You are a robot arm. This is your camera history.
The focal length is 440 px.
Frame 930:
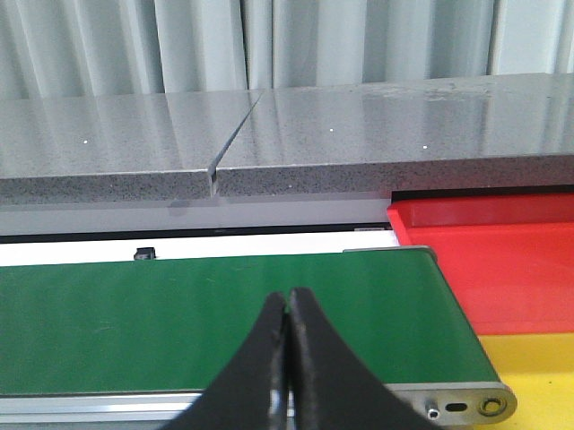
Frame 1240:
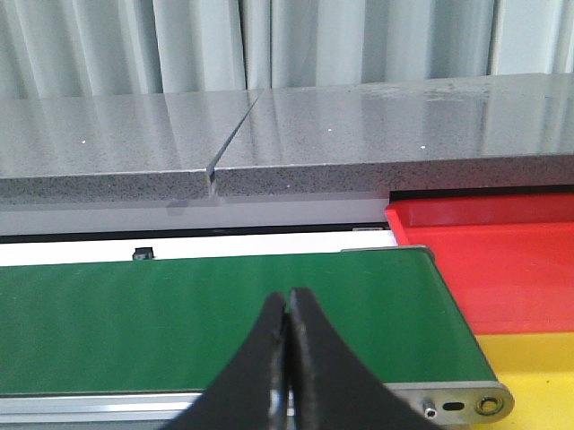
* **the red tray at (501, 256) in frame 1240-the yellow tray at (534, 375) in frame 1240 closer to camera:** the yellow tray
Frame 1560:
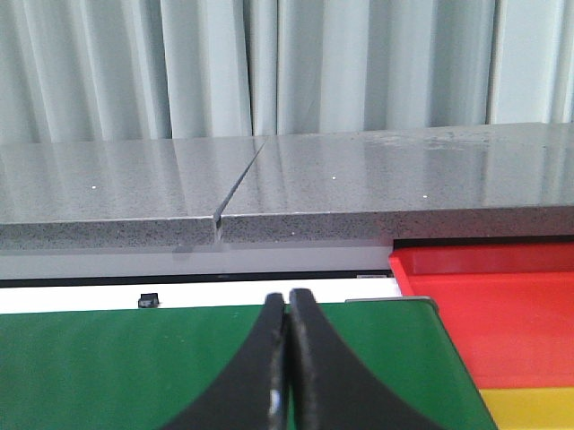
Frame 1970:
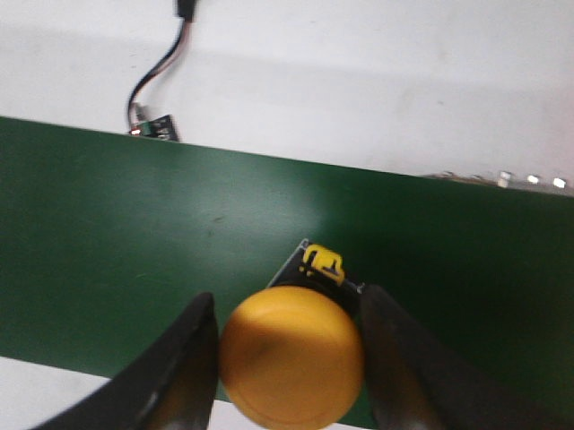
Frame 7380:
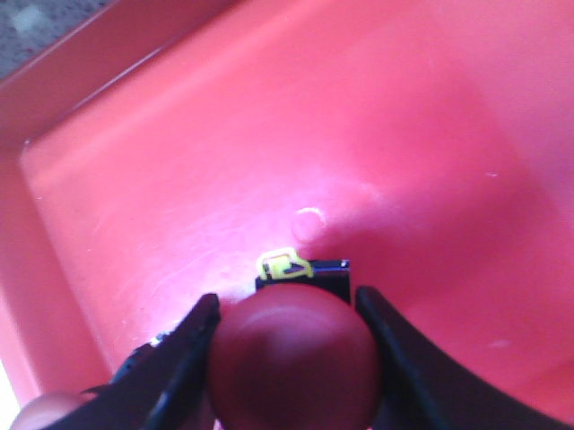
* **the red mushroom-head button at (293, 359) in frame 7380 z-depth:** 9 cm
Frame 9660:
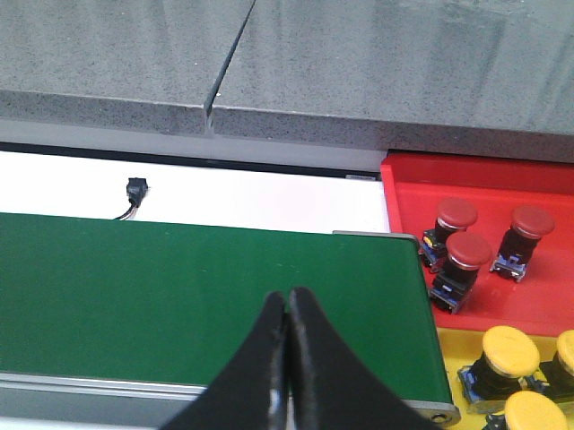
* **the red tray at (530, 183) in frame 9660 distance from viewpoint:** 56 cm
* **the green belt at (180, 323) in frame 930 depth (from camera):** 31 cm
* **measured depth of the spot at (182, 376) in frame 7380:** 8 cm
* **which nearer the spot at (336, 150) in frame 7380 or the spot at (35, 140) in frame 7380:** the spot at (336, 150) in frame 7380
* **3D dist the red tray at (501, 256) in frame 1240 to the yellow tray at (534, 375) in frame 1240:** 18 cm
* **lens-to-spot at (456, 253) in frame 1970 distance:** 24 cm
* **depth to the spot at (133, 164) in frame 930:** 57 cm
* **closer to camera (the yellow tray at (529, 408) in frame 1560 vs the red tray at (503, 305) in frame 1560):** the yellow tray
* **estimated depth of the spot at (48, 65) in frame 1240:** 115 cm
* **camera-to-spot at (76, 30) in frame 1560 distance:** 112 cm
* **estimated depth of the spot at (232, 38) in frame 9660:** 67 cm
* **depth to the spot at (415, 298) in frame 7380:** 17 cm
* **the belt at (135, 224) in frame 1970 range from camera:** 27 cm
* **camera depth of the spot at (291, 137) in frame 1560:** 108 cm
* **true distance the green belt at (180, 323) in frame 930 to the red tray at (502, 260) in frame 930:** 35 cm
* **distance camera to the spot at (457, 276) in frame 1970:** 25 cm
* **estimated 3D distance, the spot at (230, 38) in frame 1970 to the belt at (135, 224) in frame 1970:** 16 cm
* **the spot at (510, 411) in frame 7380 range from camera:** 6 cm
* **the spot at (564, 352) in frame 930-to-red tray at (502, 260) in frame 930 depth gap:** 15 cm
